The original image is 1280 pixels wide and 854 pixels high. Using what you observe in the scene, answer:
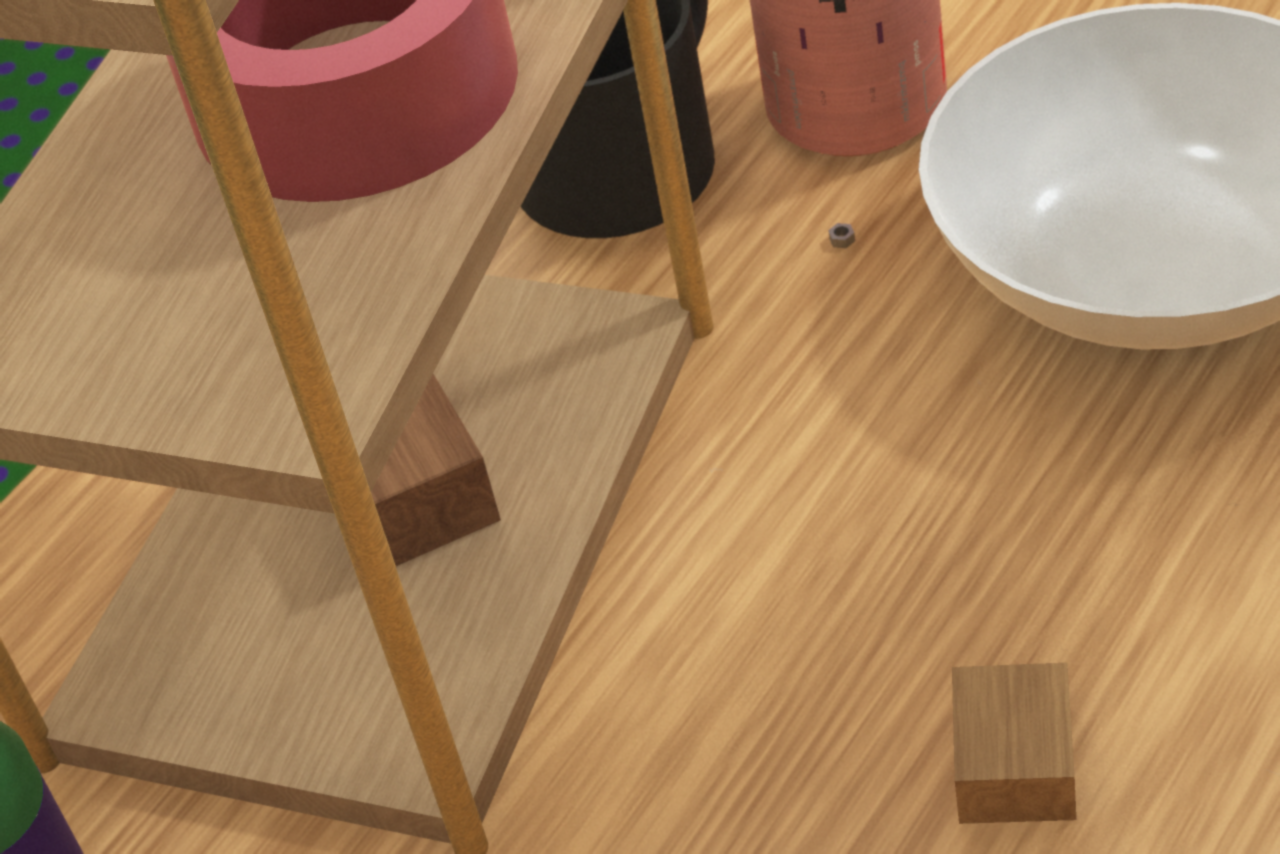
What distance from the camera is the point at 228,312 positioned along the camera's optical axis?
0.80 meters

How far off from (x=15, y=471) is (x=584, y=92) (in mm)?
1492

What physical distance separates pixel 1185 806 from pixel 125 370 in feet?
1.22

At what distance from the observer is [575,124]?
1.03 m

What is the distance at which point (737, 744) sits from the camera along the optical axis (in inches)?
34.86

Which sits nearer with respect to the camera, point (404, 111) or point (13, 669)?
point (404, 111)

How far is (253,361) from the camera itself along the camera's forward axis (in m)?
0.78

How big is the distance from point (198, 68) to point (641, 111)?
42.7 centimetres

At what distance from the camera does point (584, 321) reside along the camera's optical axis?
1021 millimetres

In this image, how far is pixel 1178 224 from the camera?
102.5 centimetres

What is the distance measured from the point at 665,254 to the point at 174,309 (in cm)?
30.7

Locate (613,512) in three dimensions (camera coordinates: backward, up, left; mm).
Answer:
(-963, -32, 10)

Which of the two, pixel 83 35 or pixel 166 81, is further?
pixel 166 81

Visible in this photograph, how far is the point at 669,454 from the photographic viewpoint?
0.98 m

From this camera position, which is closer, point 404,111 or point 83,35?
point 83,35

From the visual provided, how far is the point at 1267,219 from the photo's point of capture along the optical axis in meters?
1.02

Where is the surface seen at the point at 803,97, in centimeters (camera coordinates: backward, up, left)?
(-106.6, 13.7, -6.8)
